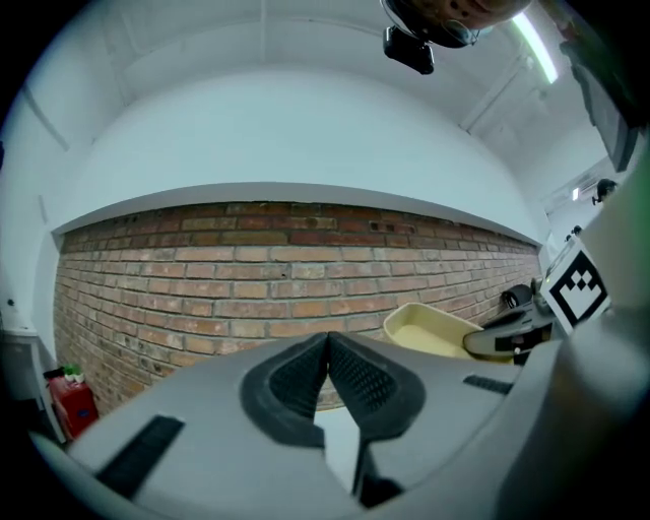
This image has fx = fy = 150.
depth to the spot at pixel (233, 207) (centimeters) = 49
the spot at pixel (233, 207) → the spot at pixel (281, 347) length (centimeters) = 57
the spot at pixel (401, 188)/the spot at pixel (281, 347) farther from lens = spot at pixel (401, 188)
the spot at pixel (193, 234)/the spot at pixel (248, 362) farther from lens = spot at pixel (193, 234)
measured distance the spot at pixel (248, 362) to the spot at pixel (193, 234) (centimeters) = 59
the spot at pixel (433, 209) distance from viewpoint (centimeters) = 54
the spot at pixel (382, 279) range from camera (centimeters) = 52
